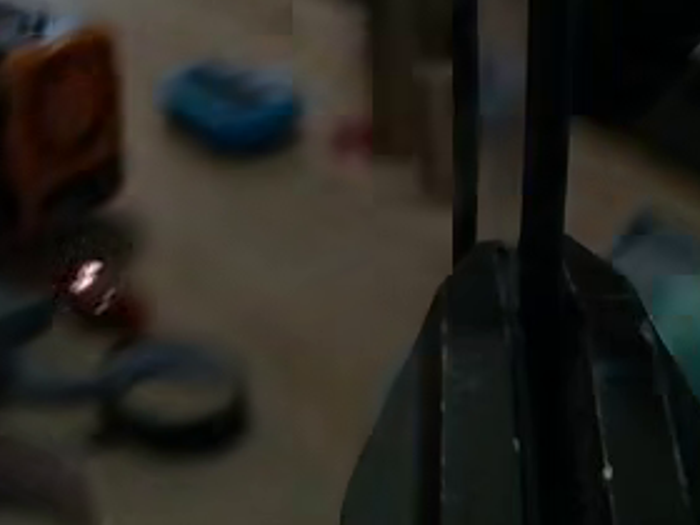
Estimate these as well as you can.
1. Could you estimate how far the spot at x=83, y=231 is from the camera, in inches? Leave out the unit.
17.4
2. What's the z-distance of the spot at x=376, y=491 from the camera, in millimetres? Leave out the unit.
75
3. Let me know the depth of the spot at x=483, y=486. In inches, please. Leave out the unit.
2.8
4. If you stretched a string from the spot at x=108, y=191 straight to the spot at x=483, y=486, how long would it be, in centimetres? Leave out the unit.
38.9
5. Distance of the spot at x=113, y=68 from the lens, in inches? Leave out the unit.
16.5
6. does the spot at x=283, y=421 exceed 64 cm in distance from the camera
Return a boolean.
False
